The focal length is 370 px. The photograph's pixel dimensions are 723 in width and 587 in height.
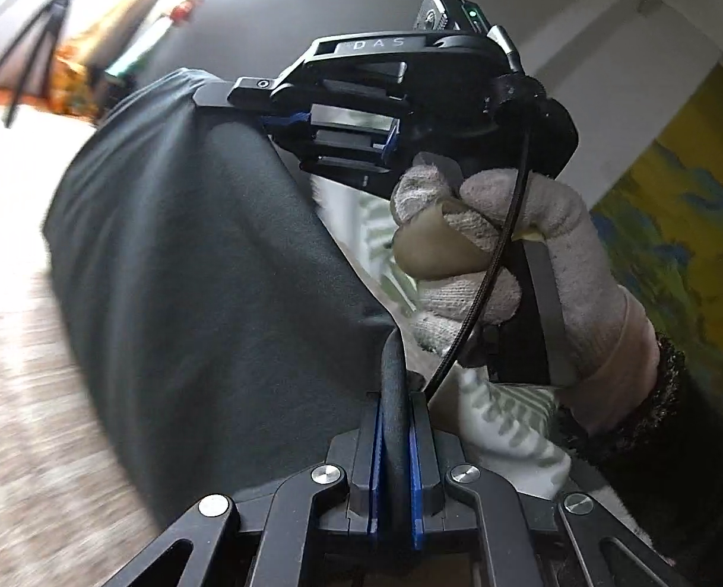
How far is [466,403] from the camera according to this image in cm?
65.2

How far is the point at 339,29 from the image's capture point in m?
0.616

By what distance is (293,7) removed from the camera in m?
0.512

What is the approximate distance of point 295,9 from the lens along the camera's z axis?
20.37 inches

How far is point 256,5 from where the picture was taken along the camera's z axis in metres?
0.468

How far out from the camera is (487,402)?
0.647 m
